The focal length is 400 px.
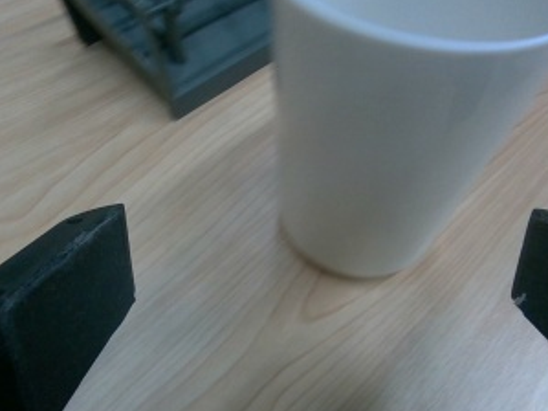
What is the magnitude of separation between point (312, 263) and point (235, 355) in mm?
46

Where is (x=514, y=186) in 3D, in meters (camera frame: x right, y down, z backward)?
(0.111, -0.009, -0.180)

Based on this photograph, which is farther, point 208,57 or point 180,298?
point 208,57

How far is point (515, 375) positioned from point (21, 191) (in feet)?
0.705

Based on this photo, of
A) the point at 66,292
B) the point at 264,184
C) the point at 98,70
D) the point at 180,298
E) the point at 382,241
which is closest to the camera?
the point at 66,292

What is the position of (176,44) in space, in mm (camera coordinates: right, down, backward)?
(-48, -80, -200)

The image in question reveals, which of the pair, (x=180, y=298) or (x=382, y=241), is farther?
(x=180, y=298)

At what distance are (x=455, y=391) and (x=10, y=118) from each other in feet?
0.787

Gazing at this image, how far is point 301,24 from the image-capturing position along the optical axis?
80 millimetres

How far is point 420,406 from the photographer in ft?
0.427

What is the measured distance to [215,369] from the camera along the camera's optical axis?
0.454ft

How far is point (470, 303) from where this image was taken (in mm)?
149

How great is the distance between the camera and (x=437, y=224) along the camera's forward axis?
13.2cm

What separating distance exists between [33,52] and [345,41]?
239mm

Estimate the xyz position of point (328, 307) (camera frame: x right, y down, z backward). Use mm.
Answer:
(21, 39, -150)

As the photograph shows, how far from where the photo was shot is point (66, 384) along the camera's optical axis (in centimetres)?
6.7

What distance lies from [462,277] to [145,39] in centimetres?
18.7

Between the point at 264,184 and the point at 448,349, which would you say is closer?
the point at 448,349

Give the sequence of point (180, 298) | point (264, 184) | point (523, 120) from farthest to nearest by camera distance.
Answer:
point (523, 120) > point (264, 184) > point (180, 298)

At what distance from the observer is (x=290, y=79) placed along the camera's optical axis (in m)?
0.096

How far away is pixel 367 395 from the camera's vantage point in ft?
0.434

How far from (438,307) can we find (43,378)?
0.132 metres

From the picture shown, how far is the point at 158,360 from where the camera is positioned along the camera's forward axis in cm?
14.1
